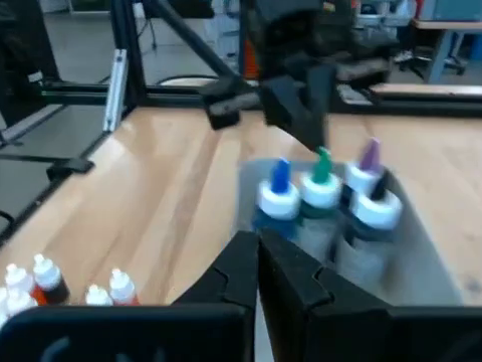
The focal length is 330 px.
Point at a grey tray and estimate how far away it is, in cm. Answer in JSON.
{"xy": [418, 285], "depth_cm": 22.8}
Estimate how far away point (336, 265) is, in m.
0.264
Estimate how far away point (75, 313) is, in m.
0.035
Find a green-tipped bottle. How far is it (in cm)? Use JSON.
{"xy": [319, 215], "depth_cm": 24.5}
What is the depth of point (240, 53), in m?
2.410
